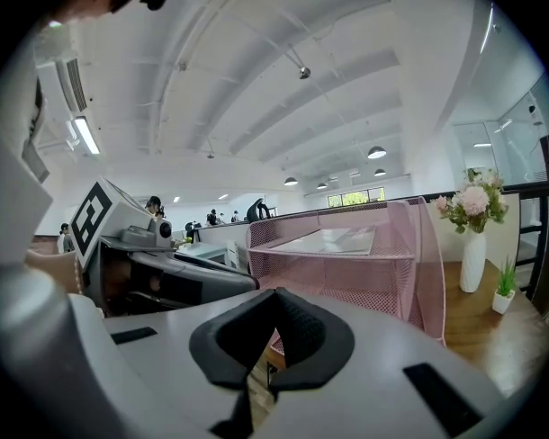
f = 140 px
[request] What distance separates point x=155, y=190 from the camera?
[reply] ~3.60 meters.
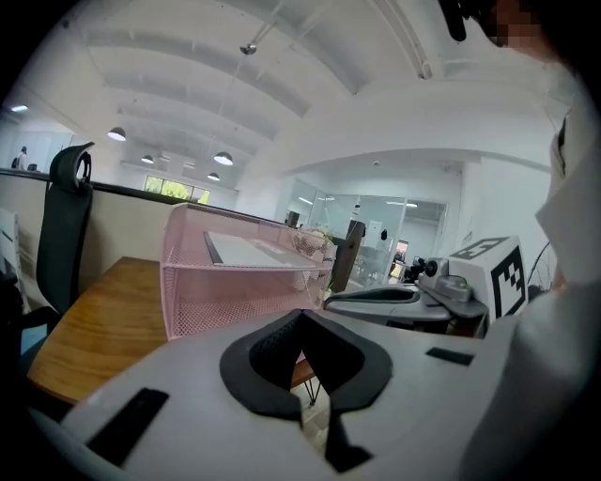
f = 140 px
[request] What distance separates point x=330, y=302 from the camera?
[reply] ~0.12 meters.
